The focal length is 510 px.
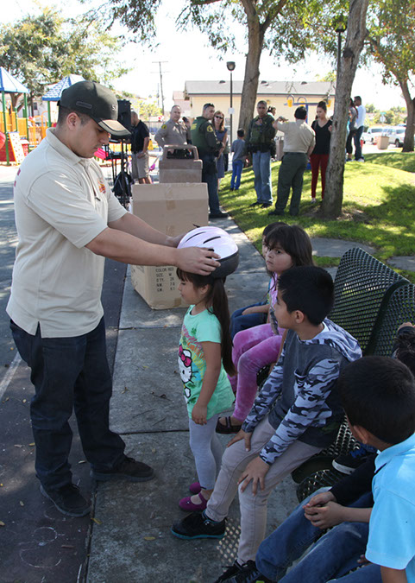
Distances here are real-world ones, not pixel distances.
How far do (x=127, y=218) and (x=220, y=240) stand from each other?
0.75 m

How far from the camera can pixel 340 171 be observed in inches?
362

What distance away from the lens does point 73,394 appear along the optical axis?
276 centimetres

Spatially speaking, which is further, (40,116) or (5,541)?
(40,116)

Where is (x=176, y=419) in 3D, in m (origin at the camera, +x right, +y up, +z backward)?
(-0.22, -0.90, -3.57)

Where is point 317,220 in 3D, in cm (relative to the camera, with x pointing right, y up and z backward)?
(200, 129, -926)

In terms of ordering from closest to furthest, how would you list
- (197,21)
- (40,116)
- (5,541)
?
(5,541)
(197,21)
(40,116)

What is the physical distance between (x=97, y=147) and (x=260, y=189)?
863 centimetres

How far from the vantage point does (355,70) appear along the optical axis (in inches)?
338

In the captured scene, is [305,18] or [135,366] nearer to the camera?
[135,366]

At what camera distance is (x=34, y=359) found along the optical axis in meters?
2.56

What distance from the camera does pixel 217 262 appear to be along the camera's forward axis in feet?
7.90

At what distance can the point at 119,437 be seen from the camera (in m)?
3.04

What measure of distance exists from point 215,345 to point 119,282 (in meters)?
4.55

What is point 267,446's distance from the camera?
223cm

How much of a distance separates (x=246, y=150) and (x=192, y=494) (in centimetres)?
964

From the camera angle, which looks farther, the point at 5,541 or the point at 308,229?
the point at 308,229

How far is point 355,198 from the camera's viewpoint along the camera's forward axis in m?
10.4

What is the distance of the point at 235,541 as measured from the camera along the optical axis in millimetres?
2537

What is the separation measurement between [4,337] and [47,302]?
2.98m

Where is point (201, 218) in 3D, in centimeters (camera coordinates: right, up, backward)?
(-6, 77, -539)

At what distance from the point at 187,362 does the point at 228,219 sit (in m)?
7.77

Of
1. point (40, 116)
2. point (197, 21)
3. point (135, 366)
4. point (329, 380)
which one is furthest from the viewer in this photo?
point (40, 116)
